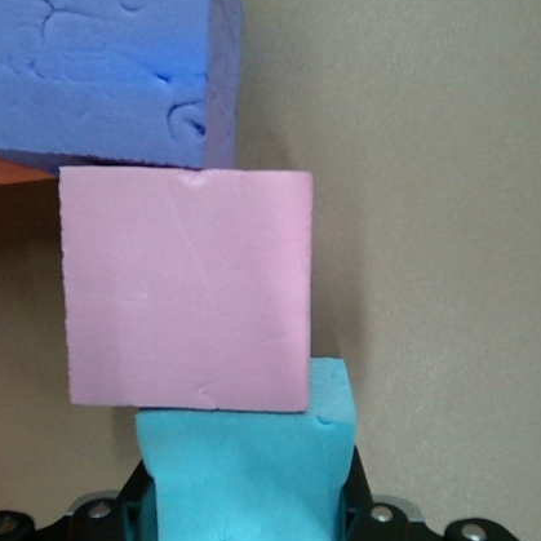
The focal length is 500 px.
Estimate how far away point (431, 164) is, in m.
0.173
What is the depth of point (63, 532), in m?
0.114
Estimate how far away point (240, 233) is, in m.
0.116
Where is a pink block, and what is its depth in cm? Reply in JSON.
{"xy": [187, 261], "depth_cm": 11.6}
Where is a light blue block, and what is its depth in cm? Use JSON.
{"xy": [248, 483], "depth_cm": 12.5}
